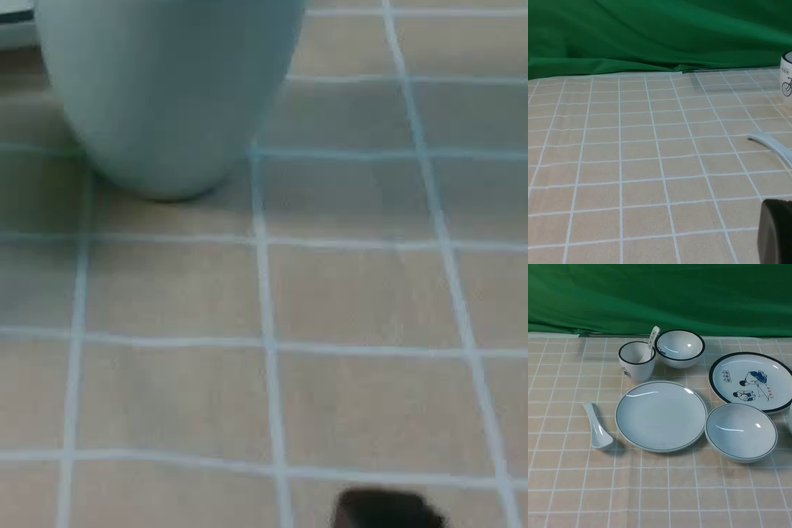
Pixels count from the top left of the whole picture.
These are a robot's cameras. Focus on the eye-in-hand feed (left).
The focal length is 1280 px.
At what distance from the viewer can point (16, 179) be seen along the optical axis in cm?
37.1

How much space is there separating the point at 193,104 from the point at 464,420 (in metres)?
0.10

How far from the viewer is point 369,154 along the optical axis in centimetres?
39.3

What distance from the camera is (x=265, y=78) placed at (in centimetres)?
34.0

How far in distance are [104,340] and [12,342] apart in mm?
24

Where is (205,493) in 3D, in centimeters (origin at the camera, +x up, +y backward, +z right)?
(-5.2, -29.4, -1.3)

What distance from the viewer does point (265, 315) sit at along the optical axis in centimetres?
33.8

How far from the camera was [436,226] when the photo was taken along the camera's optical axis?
37.0 centimetres

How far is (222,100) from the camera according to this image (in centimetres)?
33.5

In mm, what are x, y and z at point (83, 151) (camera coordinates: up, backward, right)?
(34, -384, -54)

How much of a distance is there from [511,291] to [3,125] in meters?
0.16

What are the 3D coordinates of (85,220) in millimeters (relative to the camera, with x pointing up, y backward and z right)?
(12, -361, -50)

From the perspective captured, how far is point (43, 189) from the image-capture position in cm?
36.9

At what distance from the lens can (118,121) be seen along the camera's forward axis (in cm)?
34.0

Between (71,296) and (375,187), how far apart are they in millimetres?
98

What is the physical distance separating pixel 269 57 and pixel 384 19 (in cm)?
12.5

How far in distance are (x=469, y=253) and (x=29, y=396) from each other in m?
0.13

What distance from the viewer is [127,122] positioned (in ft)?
1.12
